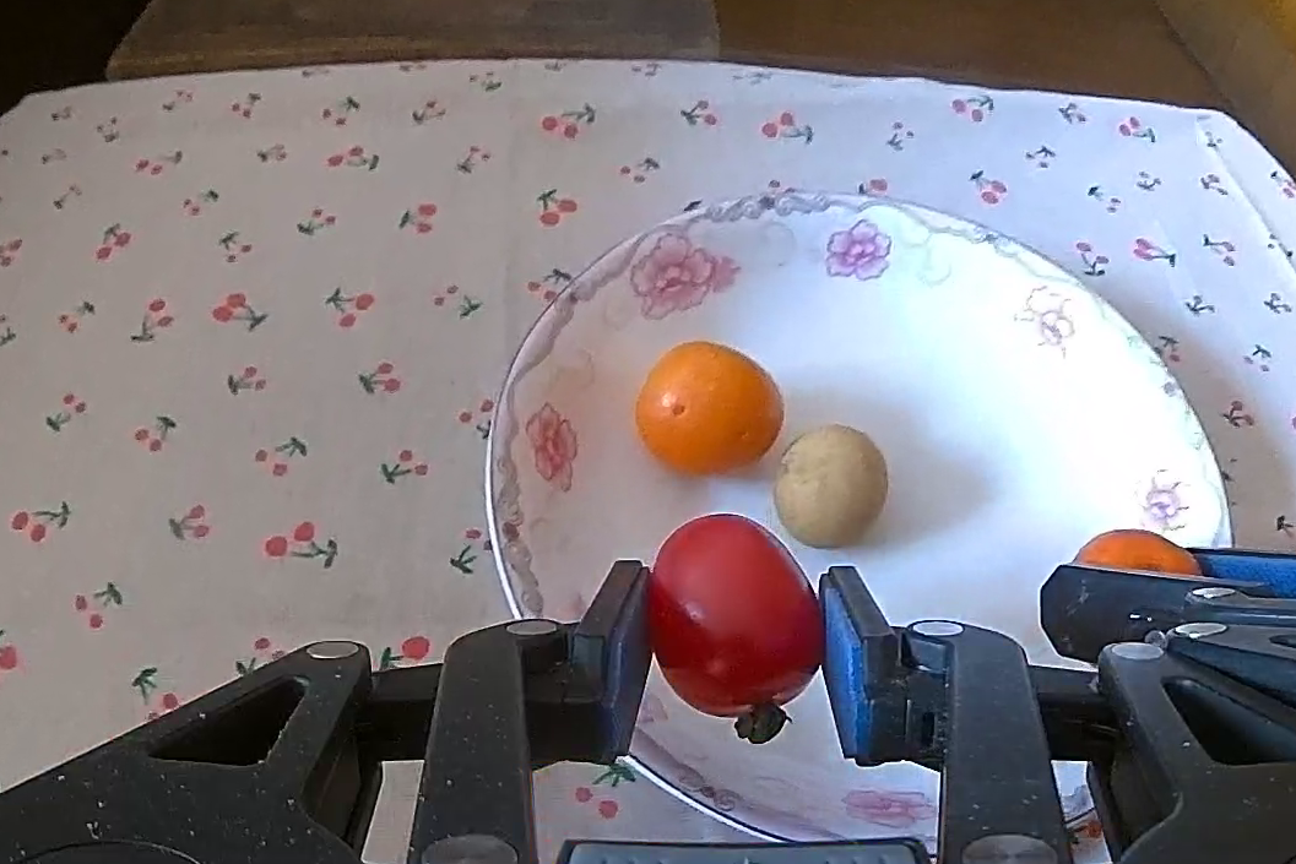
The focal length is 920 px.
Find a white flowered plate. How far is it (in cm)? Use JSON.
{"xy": [1007, 309], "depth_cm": 27.0}
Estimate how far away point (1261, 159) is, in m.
0.38
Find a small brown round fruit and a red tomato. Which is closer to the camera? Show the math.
Small brown round fruit: pixel (831, 487), depth ≈ 21.7 cm
Red tomato: pixel (733, 612), depth ≈ 14.1 cm
Compare the depths: 14.1 < 21.7
Closer: red tomato
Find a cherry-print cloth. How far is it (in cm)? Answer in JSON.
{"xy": [173, 309], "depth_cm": 25.2}
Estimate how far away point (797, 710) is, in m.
0.20
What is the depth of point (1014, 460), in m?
0.26
